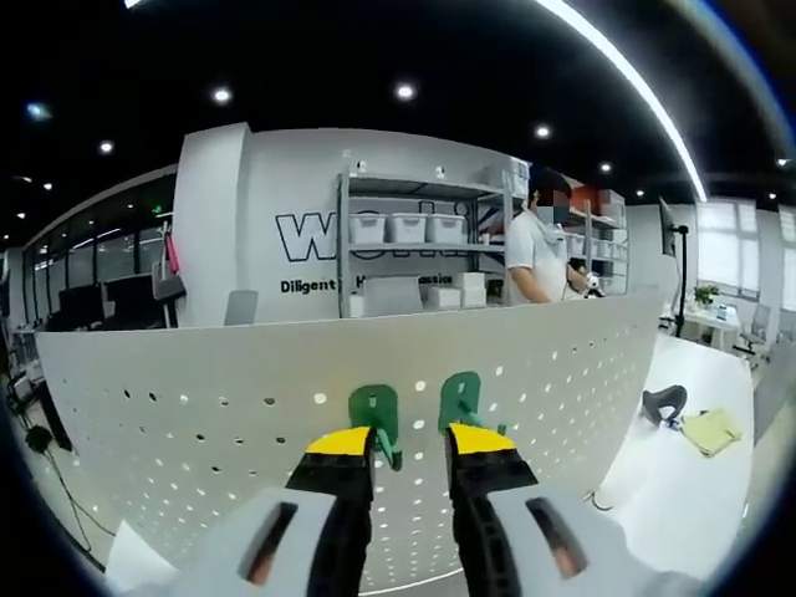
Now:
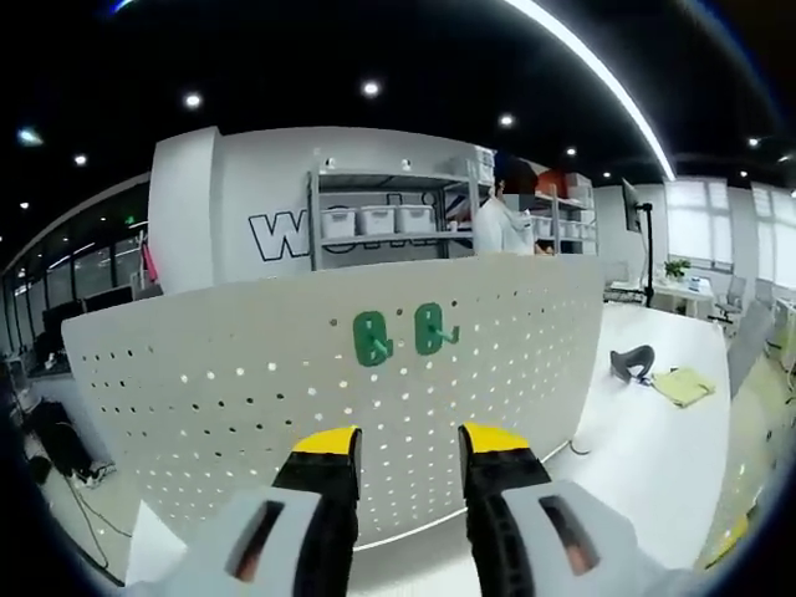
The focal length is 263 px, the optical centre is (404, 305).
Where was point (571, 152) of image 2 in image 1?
[606, 168]
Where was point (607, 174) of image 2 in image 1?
[640, 193]
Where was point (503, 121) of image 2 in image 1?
[539, 132]
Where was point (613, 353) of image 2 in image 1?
[646, 393]
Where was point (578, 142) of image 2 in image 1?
[613, 157]
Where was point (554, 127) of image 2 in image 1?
[589, 140]
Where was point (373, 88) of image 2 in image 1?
[408, 91]
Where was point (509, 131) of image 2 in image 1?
[545, 143]
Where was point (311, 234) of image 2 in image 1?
[339, 238]
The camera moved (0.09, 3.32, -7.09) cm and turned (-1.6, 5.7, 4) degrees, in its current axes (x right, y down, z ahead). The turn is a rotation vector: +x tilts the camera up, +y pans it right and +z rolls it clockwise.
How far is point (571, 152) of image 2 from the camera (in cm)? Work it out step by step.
Same point in image 1: (606, 168)
Lens distortion: too large to triangulate
Depth by eye ≈ 327.4 cm
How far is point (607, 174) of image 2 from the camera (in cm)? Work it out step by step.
Same point in image 1: (640, 193)
Lens distortion: too large to triangulate
Depth by eye ≈ 369.3 cm
